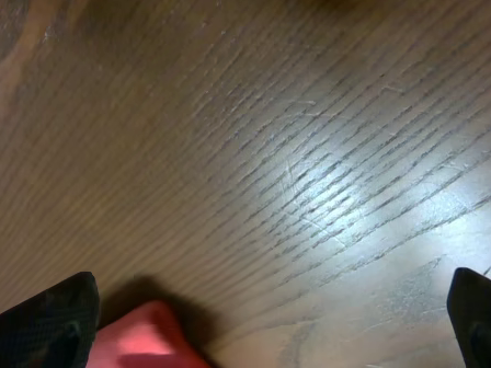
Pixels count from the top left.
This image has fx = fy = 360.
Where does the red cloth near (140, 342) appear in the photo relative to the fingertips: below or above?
below
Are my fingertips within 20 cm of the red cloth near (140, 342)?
yes
